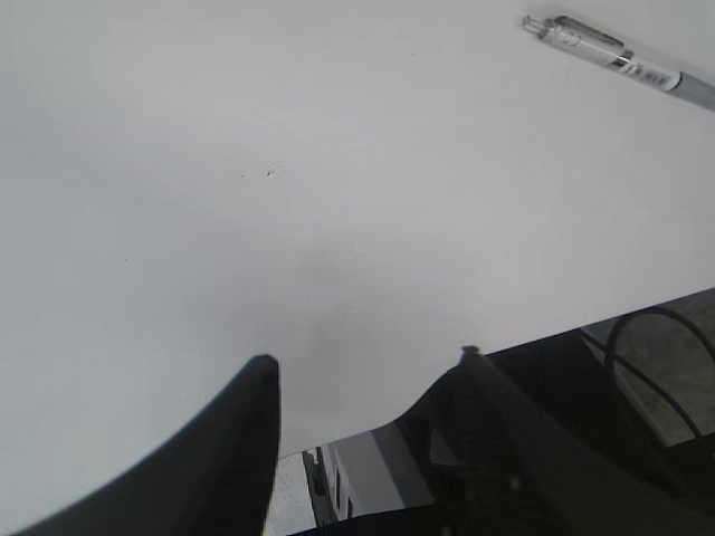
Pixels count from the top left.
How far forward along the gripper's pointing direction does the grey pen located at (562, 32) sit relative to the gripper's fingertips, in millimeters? Approx. 211 mm.
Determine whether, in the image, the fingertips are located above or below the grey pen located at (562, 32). Below.
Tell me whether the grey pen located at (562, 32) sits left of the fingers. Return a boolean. False
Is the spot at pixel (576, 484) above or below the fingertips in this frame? Below.
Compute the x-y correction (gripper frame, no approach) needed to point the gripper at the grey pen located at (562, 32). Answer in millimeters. Right: 103 mm, up: 75 mm.
